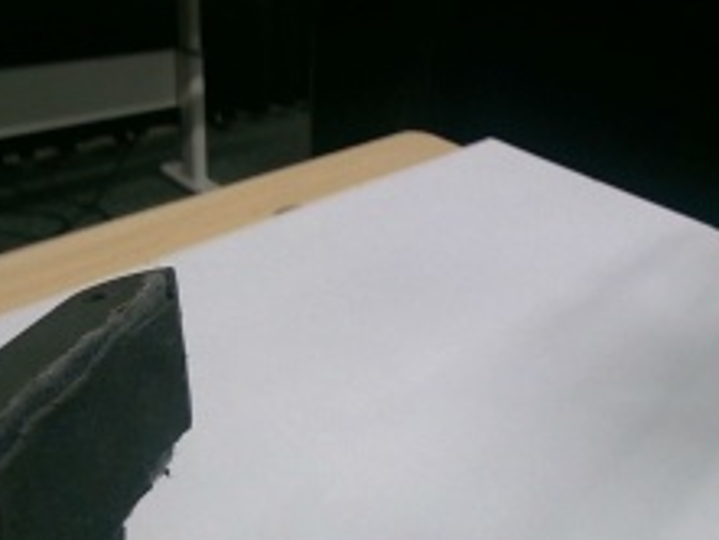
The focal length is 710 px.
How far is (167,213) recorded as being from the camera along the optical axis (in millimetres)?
588

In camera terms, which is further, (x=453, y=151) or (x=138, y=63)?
(x=138, y=63)

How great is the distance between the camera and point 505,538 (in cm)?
31.8

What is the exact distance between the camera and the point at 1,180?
2061 millimetres

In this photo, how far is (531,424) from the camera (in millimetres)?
381

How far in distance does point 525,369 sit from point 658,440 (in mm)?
87

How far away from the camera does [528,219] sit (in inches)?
23.12

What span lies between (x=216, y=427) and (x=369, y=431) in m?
0.08

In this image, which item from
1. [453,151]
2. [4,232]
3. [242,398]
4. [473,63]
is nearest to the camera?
[242,398]

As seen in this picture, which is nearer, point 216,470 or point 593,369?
point 216,470

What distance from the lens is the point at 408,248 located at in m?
0.53

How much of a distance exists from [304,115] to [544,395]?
2.35 metres

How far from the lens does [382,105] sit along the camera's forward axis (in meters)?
1.59

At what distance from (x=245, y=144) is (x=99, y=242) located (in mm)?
1896

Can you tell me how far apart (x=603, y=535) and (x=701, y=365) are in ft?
0.54

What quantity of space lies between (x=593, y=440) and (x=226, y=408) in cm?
19.7

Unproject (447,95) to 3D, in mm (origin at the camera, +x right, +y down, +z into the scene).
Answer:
(180, -352, 1410)

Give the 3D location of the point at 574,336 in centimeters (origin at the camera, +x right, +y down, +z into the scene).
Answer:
(14.2, 4.4, 45.3)

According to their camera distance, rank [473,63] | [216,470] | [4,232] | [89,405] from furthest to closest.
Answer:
[4,232] → [473,63] → [216,470] → [89,405]

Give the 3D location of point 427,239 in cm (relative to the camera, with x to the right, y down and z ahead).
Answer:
(5.4, -2.4, 54.7)

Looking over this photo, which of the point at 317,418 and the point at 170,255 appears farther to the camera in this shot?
the point at 170,255

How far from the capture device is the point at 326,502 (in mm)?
333

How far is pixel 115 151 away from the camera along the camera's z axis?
227.6 cm
